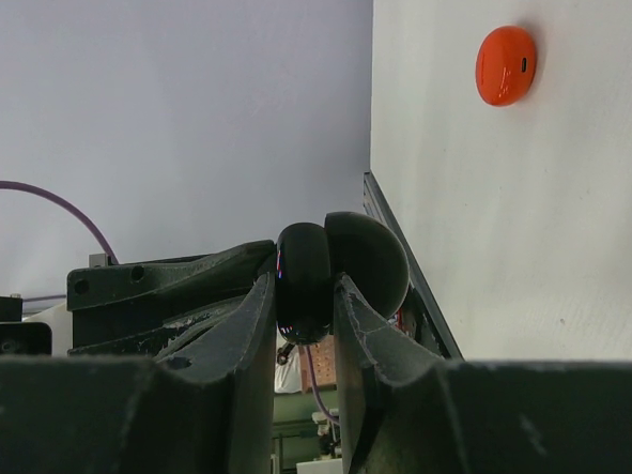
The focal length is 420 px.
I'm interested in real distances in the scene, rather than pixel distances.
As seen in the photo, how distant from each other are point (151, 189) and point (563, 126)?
2.516 ft

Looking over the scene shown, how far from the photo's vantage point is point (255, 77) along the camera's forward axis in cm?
73.4

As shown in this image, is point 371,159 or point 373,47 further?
point 371,159

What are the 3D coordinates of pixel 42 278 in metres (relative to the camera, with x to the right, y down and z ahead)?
(-0.626, 0.096, 0.941)

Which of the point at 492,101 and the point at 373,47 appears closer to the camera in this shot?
the point at 492,101

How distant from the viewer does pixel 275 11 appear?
67.8 centimetres

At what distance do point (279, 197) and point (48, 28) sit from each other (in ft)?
1.594

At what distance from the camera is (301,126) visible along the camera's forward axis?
791 millimetres

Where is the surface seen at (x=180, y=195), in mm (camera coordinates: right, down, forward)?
(-278, -85, 851)

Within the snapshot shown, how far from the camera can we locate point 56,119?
2.444 ft

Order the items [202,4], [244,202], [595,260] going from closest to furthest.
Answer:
[595,260] < [202,4] < [244,202]

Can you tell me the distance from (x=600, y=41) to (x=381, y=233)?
0.506 ft

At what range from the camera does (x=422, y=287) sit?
528 mm

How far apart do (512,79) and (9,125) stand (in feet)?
2.764

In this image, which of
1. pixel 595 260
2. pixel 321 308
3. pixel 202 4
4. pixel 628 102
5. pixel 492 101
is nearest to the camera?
pixel 321 308

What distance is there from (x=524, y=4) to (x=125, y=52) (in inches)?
25.54

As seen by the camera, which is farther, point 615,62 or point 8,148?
point 8,148

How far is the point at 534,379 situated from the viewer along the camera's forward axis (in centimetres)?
3.4

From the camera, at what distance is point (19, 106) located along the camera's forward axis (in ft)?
2.385

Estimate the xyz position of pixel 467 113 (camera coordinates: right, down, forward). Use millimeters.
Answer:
(130, -105, 356)

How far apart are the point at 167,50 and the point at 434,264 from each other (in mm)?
563

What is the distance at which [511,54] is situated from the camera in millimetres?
253

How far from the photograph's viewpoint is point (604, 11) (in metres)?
0.197
